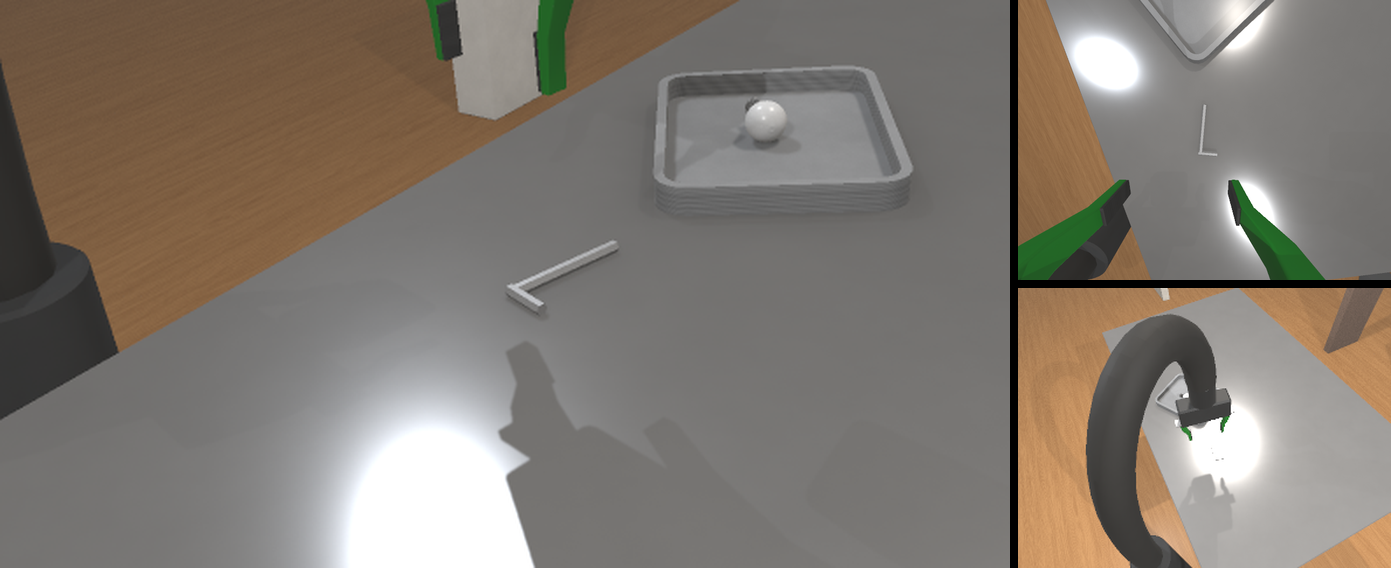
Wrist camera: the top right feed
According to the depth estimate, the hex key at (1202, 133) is 20 centimeters from the camera.
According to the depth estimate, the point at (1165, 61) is 19 centimeters from the camera.
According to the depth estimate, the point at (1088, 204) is 114 centimeters from the camera.
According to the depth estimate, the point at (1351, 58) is 19 centimeters from the camera.
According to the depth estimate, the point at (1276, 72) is 19 centimeters from the camera.
